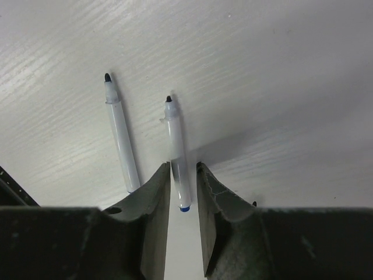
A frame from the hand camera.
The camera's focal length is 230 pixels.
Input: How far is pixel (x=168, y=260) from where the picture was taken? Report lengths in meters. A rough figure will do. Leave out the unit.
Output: 0.21
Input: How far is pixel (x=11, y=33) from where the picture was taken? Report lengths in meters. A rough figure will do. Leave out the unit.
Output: 0.13
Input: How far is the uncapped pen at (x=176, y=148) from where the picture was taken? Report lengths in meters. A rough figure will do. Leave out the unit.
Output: 0.14
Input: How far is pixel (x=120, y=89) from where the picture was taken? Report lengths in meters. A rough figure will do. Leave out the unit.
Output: 0.13
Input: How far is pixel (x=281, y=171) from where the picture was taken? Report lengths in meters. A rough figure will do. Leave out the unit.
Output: 0.14
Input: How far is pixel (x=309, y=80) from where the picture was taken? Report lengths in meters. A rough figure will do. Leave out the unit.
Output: 0.11
